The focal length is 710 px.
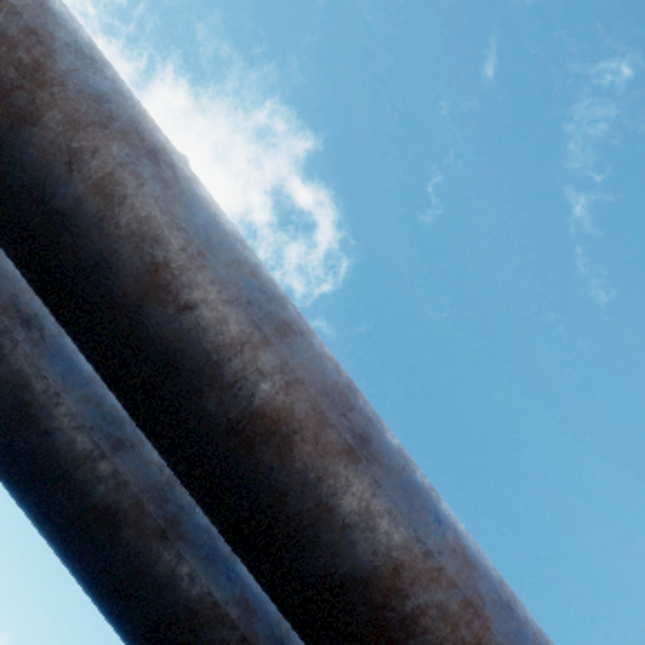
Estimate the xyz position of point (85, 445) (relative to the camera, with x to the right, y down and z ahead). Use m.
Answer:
(-0.88, 0.46, 2.49)

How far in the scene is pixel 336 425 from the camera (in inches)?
74.1

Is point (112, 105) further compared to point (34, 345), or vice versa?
point (34, 345)

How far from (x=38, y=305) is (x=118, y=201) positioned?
107 cm

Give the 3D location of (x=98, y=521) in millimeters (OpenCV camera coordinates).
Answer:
(-824, 731, 2462)

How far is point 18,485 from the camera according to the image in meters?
2.48

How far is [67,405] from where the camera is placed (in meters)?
2.49

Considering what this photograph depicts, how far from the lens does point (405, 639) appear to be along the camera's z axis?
1849 mm

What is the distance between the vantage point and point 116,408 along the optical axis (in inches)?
105

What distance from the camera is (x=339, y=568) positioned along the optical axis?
1.83 m

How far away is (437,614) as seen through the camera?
6.13 feet

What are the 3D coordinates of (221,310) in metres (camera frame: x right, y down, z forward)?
(-0.27, -0.03, 1.82)

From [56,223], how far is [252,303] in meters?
0.55

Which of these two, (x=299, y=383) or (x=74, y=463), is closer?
(x=299, y=383)

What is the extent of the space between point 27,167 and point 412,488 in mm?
1317

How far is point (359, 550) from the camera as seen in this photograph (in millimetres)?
1839

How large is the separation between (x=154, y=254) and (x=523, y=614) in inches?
55.8

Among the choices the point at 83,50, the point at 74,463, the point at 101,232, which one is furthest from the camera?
the point at 74,463

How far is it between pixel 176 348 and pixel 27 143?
64cm

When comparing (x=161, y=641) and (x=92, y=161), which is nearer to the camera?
(x=92, y=161)

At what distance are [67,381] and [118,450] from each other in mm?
323

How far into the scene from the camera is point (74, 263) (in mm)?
1769

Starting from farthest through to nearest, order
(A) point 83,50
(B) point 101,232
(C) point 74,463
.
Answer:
(C) point 74,463 → (A) point 83,50 → (B) point 101,232
